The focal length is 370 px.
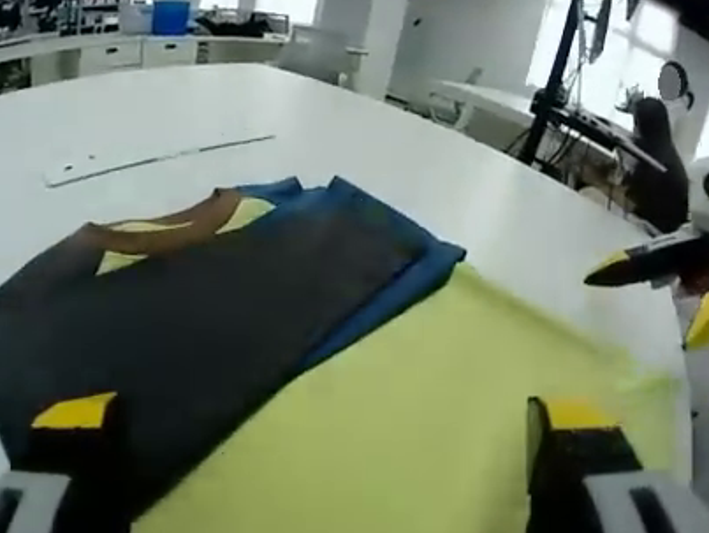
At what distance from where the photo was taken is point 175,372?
152mm

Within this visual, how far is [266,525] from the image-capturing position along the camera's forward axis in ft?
0.370

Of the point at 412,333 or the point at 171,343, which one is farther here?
the point at 412,333

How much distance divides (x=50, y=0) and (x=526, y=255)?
18.745ft

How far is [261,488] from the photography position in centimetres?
12.5

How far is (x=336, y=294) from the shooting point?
0.736ft

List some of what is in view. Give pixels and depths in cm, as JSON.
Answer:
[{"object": "strip", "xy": [157, 157], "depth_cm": 33.5}, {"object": "template", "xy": [359, 484], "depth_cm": 13.7}]

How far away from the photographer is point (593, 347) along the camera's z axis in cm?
24.5

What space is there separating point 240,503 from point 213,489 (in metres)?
0.012

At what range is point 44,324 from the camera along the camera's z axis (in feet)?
0.473

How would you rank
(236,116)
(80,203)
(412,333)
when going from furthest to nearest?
(236,116)
(80,203)
(412,333)

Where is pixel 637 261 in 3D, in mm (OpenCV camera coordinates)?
(249, 0, 255)

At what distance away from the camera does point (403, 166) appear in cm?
46.2

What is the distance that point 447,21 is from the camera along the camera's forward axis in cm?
396.1

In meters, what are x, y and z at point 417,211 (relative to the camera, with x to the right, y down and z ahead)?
(0.063, -0.053, 0.361)

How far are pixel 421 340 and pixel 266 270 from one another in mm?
103

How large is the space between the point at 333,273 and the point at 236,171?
0.177 m

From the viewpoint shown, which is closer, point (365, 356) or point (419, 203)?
point (365, 356)
